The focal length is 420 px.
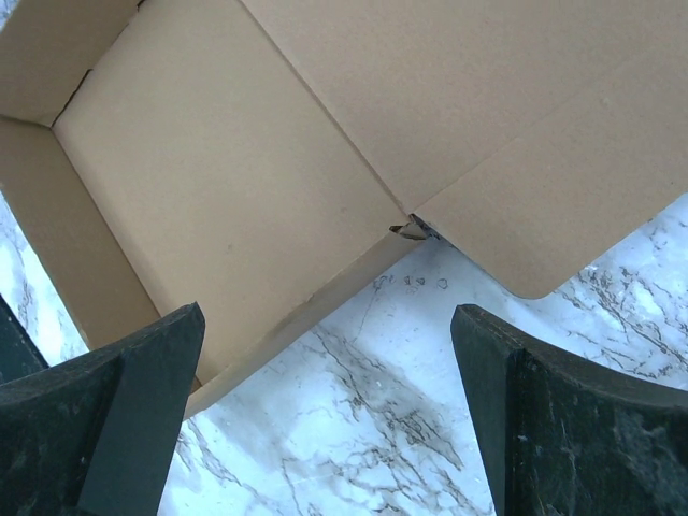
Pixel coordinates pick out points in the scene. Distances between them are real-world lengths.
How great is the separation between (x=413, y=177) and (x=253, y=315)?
0.480 feet

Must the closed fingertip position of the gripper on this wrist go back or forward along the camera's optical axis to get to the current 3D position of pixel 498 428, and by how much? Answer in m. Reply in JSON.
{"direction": "back", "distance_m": 0.040}

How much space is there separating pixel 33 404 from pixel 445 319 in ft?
0.638

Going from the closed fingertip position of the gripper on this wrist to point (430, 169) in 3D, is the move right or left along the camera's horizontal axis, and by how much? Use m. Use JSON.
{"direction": "right", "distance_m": 0.042}

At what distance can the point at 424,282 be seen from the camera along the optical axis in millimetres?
234

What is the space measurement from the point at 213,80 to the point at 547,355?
10.47 inches

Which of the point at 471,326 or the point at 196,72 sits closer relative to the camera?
the point at 471,326

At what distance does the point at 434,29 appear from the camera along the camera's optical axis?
187 mm

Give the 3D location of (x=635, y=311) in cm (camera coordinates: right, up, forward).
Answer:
(13.8, -2.4, 20.0)

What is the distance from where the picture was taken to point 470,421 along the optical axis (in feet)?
0.747

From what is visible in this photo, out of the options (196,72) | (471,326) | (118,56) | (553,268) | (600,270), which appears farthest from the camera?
(118,56)

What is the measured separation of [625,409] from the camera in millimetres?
60

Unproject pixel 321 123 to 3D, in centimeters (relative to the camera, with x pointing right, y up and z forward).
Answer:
(-1.4, 8.1, 25.2)

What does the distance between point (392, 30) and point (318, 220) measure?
4.30 inches

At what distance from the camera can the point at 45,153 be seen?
1.024ft

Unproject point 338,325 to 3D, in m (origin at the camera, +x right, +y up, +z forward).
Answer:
(-0.005, -0.039, 0.253)

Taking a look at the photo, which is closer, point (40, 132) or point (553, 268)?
point (553, 268)

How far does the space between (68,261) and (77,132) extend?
11.5 centimetres

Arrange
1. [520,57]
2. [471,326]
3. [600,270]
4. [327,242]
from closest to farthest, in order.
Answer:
[471,326] < [520,57] < [600,270] < [327,242]

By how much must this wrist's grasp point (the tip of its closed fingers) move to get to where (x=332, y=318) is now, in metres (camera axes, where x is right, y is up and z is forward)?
(-0.001, -0.017, 0.105)

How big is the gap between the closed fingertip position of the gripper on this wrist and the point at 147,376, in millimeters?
62

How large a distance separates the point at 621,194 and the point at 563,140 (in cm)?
3.1

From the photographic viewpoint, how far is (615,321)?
203 millimetres

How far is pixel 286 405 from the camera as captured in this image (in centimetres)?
26.7

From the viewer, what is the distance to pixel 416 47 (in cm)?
18.7

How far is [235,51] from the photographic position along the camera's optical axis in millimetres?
271

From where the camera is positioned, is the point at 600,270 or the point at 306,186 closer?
the point at 600,270
